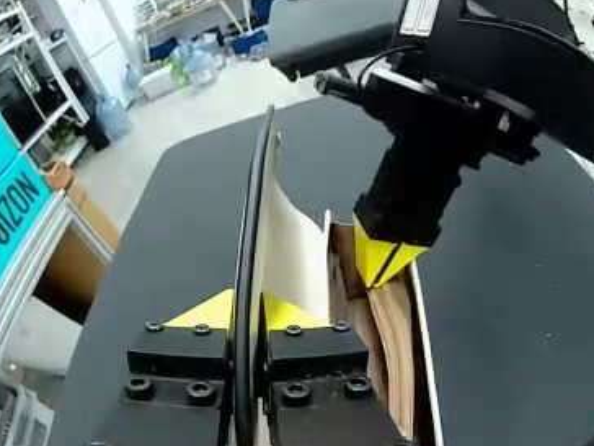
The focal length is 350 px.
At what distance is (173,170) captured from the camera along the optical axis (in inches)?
25.19

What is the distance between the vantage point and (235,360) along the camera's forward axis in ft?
0.28

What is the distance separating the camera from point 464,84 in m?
0.10

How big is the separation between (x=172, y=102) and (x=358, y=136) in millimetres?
3519

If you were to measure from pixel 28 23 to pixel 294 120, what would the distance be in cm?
368.1

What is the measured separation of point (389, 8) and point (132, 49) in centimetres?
418.2

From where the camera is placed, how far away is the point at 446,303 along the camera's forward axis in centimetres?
30.5

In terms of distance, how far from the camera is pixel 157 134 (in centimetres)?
298.0

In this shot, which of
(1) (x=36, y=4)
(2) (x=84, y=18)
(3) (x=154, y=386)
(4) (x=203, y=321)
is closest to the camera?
(3) (x=154, y=386)

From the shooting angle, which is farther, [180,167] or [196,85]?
[196,85]

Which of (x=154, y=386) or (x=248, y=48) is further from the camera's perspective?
(x=248, y=48)

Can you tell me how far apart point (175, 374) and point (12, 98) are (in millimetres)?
3576

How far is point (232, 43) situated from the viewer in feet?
12.25

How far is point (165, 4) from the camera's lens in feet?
13.09

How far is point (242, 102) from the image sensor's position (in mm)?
2854

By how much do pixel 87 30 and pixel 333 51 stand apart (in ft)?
12.73

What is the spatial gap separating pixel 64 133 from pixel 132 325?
3.78 meters

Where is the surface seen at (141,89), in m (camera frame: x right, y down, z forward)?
(-1.894, -1.616, 3.688)

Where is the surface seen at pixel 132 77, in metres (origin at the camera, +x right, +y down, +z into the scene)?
(-2.045, -1.801, 3.710)

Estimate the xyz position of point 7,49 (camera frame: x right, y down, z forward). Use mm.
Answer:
(-2658, -1523, 2045)

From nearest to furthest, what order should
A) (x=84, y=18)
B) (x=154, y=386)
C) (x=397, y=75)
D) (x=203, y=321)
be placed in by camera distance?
(x=154, y=386), (x=203, y=321), (x=397, y=75), (x=84, y=18)

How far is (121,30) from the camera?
371.3 centimetres
